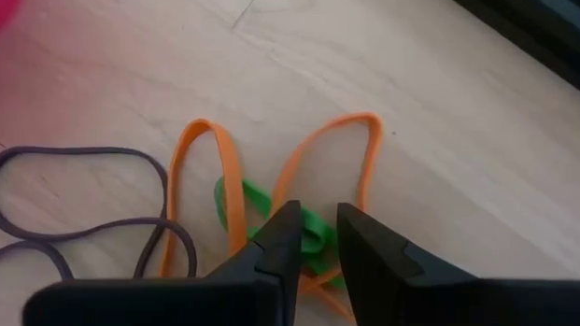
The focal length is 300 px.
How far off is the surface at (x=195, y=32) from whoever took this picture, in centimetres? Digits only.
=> 11.5
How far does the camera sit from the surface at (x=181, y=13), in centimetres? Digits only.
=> 11.5
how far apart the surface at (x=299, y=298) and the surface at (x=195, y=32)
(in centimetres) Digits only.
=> 10.5
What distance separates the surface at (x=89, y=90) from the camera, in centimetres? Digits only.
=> 11.2
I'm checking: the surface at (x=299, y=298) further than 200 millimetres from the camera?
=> no
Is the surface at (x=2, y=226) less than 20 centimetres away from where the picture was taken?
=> yes
